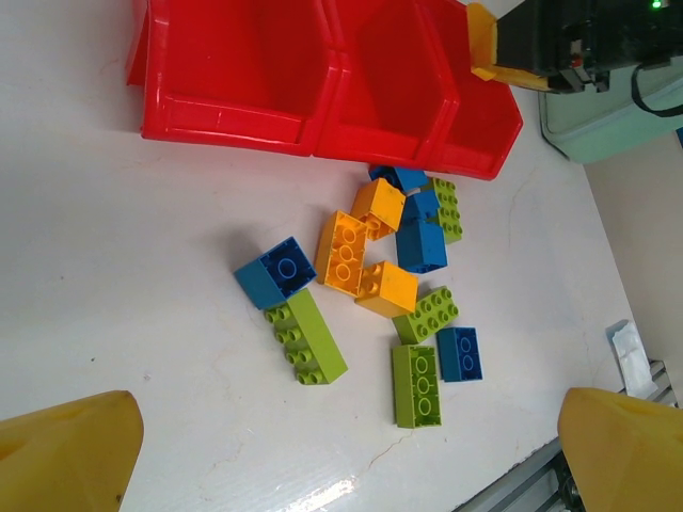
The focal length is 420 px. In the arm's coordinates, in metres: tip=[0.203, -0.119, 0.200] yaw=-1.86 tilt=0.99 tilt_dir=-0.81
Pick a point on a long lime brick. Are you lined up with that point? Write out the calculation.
Long lime brick: pixel (306, 337)
Where the gripper would land if lowered vertically: (149, 415)
Error right in the picture ≈ 0.082 m
Error up in the picture ≈ 0.047 m
Picture right, in the arm's axes = (cos(yaw), sin(yaw)) = (cos(-1.86), sin(-1.86)) = (-0.285, -0.958)
Picture up, in the arm's axes = (-sin(yaw), cos(yaw)) = (0.958, -0.285)
Move = error right · picture right + error up · picture up = 0.082 · (-0.285, -0.958) + 0.047 · (0.958, -0.285) = (0.022, -0.092) m
New position = tip + move = (0.203, -0.119) + (0.022, -0.092) = (0.225, -0.211) m
Length of the move = √(0.022² + (-0.092)²) = 0.095 m
Lined up (within 0.02 m)? 0.095 ≥ 0.02, so no
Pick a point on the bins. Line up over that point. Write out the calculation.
Bins: pixel (229, 64)
Where the gripper would land if lowered vertically: (149, 415)
Error right in the picture ≈ 0.018 m
Error up in the picture ≈ 0.257 m
Picture right, in the arm's axes = (cos(yaw), sin(yaw)) = (cos(-1.86), sin(-1.86)) = (-0.285, -0.958)
Picture up, in the arm's axes = (-sin(yaw), cos(yaw)) = (0.958, -0.285)
Move = error right · picture right + error up · picture up = 0.018 · (-0.285, -0.958) + 0.257 · (0.958, -0.285) = (0.241, -0.090) m
New position = tip + move = (0.203, -0.119) + (0.241, -0.090) = (0.444, -0.209) m
Length of the move = √(0.241² + (-0.090)²) = 0.257 m
Lined up before moving (within 0.02 m)? 0.257 ≥ 0.02, so no
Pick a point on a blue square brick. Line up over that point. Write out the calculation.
Blue square brick: pixel (279, 272)
Where the gripper would land if lowered vertically: (149, 415)
Error right in the picture ≈ 0.055 m
Error up in the picture ≈ 0.084 m
Picture right, in the arm's axes = (cos(yaw), sin(yaw)) = (cos(-1.86), sin(-1.86)) = (-0.285, -0.958)
Picture up, in the arm's axes = (-sin(yaw), cos(yaw)) = (0.958, -0.285)
Move = error right · picture right + error up · picture up = 0.055 · (-0.285, -0.958) + 0.084 · (0.958, -0.285) = (0.065, -0.077) m
New position = tip + move = (0.203, -0.119) + (0.065, -0.077) = (0.268, -0.196) m
Length of the move = √(0.065² + (-0.077)²) = 0.101 m
Lined up before moving (within 0.02 m)? 0.101 ≥ 0.02, so no
